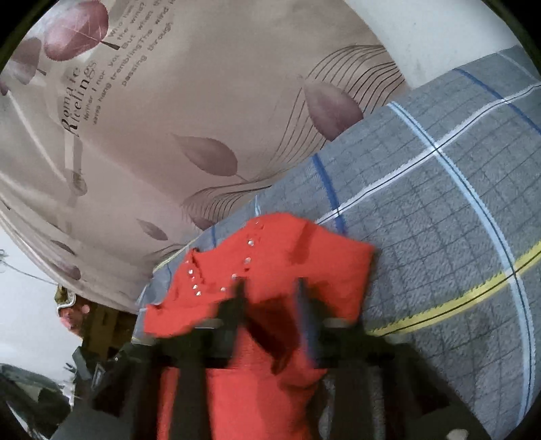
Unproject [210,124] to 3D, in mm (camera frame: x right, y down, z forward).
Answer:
(-67, -119, 208)

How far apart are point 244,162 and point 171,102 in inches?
4.68

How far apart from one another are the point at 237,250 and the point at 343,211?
0.14m

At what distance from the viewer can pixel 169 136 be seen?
214 millimetres

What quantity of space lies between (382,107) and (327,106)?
6.2 centimetres

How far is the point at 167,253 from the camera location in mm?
495

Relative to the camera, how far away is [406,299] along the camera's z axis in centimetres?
9.9

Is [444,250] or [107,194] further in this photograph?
[107,194]

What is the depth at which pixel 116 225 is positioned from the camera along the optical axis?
40.7 cm

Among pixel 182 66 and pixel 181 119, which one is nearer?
pixel 182 66

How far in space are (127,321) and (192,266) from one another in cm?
107.3

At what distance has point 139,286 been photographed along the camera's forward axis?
0.69 m

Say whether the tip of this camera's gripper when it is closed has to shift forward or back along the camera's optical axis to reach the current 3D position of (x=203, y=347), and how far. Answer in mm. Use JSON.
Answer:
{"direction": "back", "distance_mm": 64}

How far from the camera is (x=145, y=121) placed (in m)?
0.19

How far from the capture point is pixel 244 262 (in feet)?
0.76

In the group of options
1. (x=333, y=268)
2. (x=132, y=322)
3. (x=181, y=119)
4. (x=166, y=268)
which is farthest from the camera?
(x=132, y=322)

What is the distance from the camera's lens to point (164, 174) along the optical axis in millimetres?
271

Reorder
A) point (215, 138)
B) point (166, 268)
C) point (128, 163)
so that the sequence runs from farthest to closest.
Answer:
point (166, 268)
point (128, 163)
point (215, 138)

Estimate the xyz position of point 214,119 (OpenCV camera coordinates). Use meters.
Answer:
(-0.062, -0.122, 0.203)

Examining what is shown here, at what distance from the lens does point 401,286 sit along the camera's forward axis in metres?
0.10

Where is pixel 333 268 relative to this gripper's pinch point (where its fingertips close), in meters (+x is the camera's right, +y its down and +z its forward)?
(0.043, -0.010, 0.008)

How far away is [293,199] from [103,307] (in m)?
1.30

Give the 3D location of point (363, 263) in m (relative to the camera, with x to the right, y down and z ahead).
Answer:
(0.060, 0.021, 0.123)

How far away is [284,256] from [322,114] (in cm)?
16.0

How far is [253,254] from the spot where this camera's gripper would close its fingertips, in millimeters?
97

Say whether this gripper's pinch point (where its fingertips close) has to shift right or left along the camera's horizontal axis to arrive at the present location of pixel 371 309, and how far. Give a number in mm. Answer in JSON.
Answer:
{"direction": "right", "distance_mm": 62}
